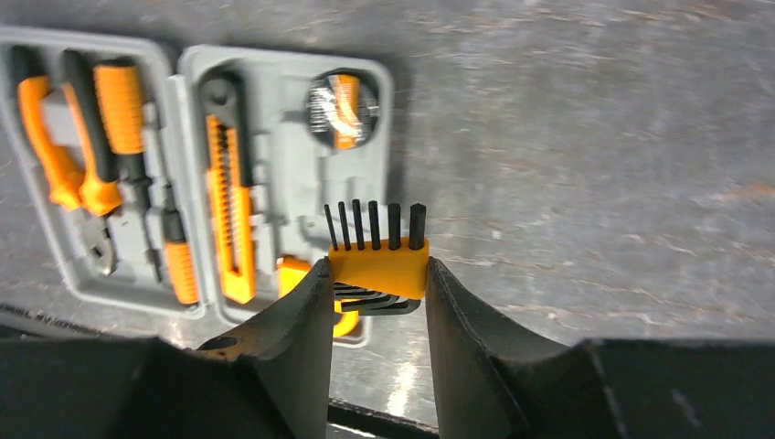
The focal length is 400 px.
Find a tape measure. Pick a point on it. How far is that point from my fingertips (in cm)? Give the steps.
Where the fingertips would meet: at (382, 266), depth ≈ 14.9 cm
Tape measure: at (343, 100), depth ≈ 22.0 cm
Ahead = object depth - fingertip depth = 22.0 - 14.9 = 7.1 cm
Right of the fingertips ≈ -2.3 cm
Down from the fingertips ≈ -8.5 cm
Distance = sqrt(ahead^2 + right^2 + down^2) = sqrt(7.1^2 + (-2.3)^2 + (-8.5)^2) = 11.3 cm
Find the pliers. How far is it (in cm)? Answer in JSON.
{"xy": [84, 189], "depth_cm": 26.6}
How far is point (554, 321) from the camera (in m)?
0.29
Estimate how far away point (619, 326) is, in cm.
28.2
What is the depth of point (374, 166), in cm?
24.6
